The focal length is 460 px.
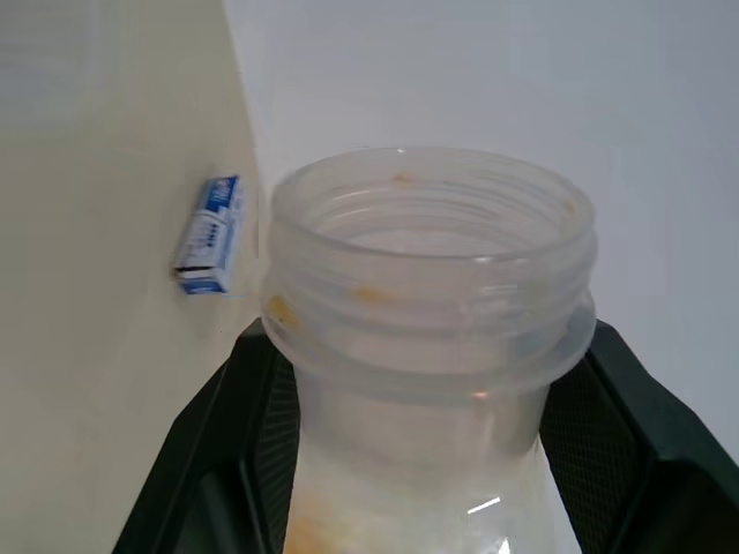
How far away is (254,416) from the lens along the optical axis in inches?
2.44

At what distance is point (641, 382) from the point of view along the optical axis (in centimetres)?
6.6

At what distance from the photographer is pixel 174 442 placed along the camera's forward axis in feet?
0.202

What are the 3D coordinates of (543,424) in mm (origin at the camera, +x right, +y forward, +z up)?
(32, 80, -26)

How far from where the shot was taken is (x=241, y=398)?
0.210 ft

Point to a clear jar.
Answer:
(427, 266)

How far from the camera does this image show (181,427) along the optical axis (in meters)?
0.063

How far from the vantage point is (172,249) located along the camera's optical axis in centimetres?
36.2

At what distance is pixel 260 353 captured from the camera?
70 millimetres

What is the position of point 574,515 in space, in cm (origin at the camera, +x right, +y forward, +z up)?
(3.3, 7.1, -3.8)

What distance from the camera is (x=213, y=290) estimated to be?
1.207 feet
